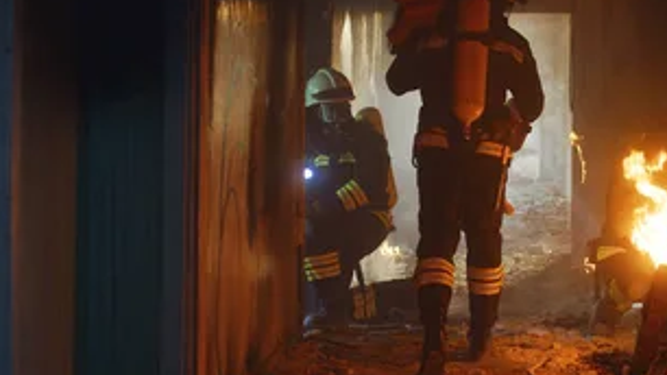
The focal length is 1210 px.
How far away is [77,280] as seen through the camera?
4100 millimetres

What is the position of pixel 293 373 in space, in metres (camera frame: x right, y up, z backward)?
(-0.24, -1.11, -7.20)

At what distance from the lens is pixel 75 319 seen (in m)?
4.11

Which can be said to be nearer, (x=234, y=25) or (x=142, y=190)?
(x=142, y=190)

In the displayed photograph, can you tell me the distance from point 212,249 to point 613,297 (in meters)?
3.64

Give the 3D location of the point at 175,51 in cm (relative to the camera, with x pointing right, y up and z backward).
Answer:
(-52, 45, -404)

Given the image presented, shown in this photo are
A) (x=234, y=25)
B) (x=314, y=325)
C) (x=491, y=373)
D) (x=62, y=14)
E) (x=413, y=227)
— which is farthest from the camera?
(x=413, y=227)

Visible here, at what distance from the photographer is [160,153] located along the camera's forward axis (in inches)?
159

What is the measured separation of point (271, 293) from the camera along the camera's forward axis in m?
7.47

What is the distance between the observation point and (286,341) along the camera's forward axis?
8.01 metres

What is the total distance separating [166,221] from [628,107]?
16.5 feet

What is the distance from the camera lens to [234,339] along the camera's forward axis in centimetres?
633

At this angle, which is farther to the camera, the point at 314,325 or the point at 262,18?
the point at 314,325

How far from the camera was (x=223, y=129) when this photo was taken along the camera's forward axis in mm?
5905

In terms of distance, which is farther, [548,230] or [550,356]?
[548,230]

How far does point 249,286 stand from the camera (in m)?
6.72

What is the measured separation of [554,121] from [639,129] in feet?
51.6

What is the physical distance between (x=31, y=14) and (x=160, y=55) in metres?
0.50

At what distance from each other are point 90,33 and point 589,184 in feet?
25.2

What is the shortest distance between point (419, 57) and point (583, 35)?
378cm

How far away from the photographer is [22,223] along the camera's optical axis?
11.9 ft

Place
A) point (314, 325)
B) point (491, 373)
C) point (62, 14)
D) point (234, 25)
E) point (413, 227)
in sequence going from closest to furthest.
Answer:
point (62, 14), point (234, 25), point (491, 373), point (314, 325), point (413, 227)

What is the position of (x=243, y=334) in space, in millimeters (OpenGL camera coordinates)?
(-488, -795, -6569)
